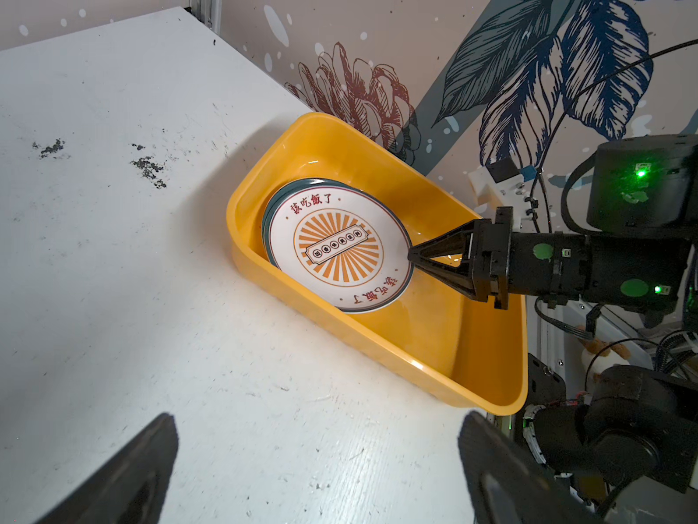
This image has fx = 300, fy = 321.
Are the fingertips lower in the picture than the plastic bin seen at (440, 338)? Yes
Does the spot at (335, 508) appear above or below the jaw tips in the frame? Below
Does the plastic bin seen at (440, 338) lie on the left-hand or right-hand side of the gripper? Right
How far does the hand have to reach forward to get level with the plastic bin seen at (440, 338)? ~0.235 meters
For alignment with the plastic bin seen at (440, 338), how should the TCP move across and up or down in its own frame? Right: 0.163 meters and down: 0.172 meters
